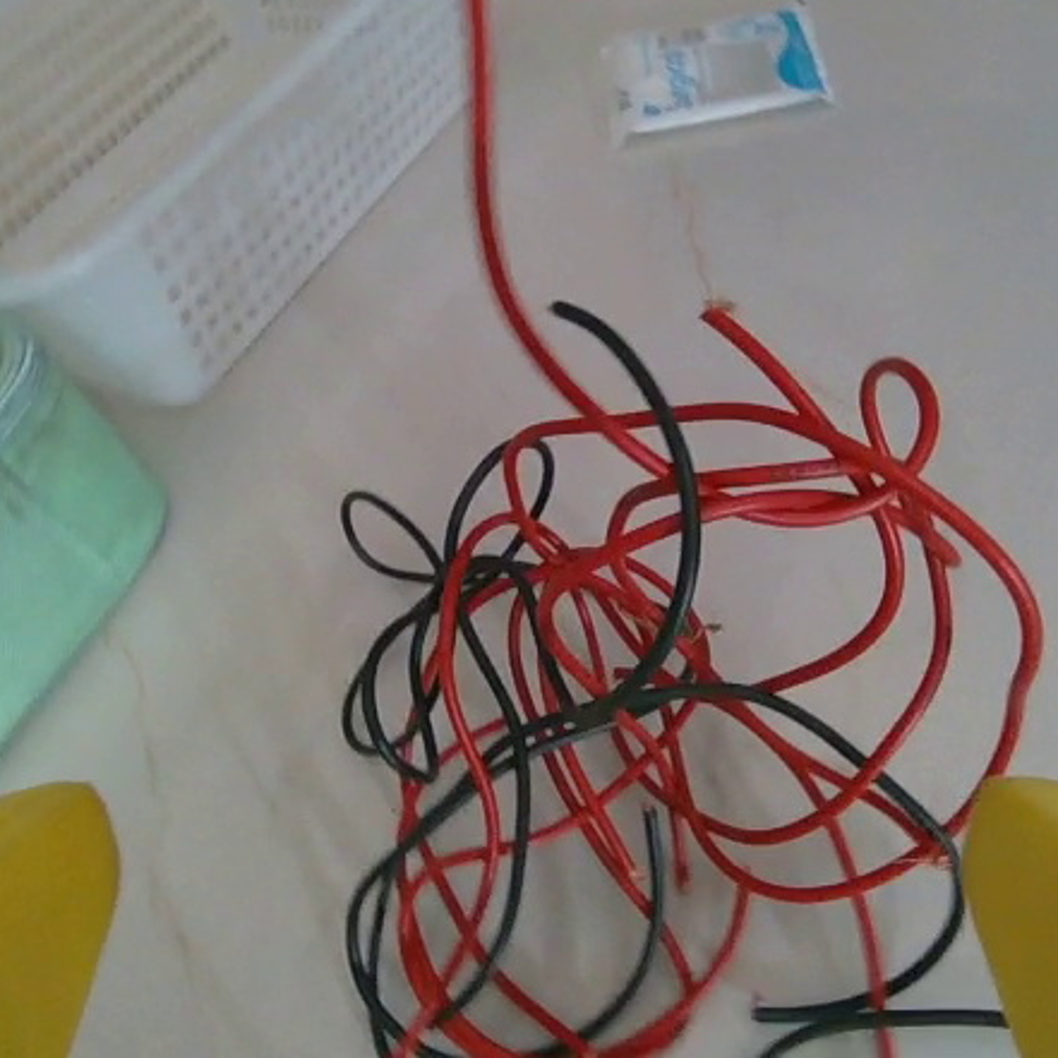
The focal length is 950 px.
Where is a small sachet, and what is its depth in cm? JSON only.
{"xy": [716, 70], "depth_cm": 46.2}
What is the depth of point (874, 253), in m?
0.368
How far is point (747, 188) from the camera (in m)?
0.411
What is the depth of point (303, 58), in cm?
35.5
